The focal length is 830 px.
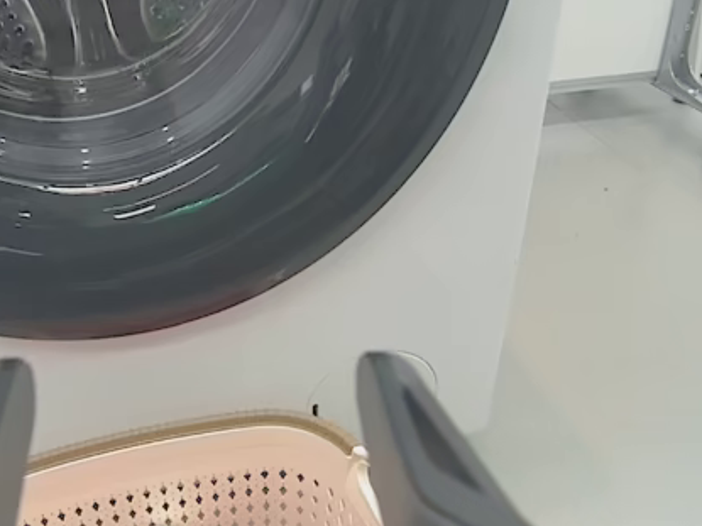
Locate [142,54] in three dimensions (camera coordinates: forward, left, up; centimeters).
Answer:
(46.6, 12.0, 12.0)

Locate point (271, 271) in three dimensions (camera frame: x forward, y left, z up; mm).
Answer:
(483, 46, -6)

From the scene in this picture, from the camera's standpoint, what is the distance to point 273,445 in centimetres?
54.1

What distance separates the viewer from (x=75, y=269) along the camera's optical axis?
0.44m

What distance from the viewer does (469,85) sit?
1.507 feet

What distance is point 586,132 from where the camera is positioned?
1250mm

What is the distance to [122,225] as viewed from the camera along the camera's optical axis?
0.44 meters

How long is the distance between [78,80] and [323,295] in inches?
8.42

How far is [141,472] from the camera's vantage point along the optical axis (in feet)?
1.72

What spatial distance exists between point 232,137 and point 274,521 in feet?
0.87

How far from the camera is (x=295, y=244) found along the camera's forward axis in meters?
0.48

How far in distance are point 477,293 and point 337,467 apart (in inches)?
6.40

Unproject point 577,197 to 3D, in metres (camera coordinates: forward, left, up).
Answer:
(1.097, -0.273, 0.081)

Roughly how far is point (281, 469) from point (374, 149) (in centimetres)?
22.4

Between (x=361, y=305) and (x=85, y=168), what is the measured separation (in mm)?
211

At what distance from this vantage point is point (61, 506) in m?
0.51

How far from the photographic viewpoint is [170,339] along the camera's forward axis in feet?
1.77

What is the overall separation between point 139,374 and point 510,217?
0.27 meters
